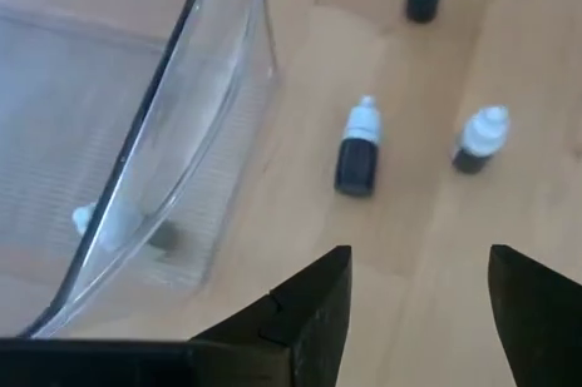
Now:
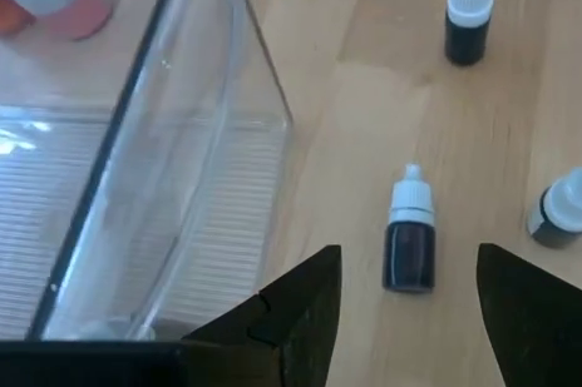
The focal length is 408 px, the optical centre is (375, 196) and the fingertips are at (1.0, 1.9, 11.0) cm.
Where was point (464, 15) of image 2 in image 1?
out of view
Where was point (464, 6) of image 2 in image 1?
out of view
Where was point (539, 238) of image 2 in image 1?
[458, 164]
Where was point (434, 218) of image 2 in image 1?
[379, 139]
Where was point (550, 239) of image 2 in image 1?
[464, 165]
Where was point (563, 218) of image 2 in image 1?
[474, 145]
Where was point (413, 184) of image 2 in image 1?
[367, 110]
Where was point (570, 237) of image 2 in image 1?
[479, 164]
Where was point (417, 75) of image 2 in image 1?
[379, 27]
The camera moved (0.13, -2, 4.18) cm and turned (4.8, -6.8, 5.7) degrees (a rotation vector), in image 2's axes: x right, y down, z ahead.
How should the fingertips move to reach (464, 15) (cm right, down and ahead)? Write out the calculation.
In image 1: out of view, so can't triangulate
Estimated depth: about 16.4 cm
Right of the camera = (x - centre x) * depth / focal length = (464 - 375) * 16.4 / 408 = 3.6 cm
Down from the camera = (y - centre y) * depth / focal length = (15 - 196) * 16.4 / 408 = -7.3 cm
Offset = (right, down, depth) - fingertips = (3.6, -7.3, 16.4) - (1.0, 1.9, 11.0) = (2.6, -9.2, 5.4) cm
Between the fingers? no
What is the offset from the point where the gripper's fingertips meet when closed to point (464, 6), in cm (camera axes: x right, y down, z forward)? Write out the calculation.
In image 1: out of view, so can't triangulate
Estimated depth: about 16.1 cm
Right of the camera = (x - centre x) * depth / focal length = (464 - 375) * 16.1 / 408 = 3.5 cm
Down from the camera = (y - centre y) * depth / focal length = (6 - 196) * 16.1 / 408 = -7.5 cm
Offset = (right, down, depth) - fingertips = (3.5, -7.5, 16.1) - (1.0, 1.9, 11.0) = (2.5, -9.4, 5.1) cm
Between the fingers? no
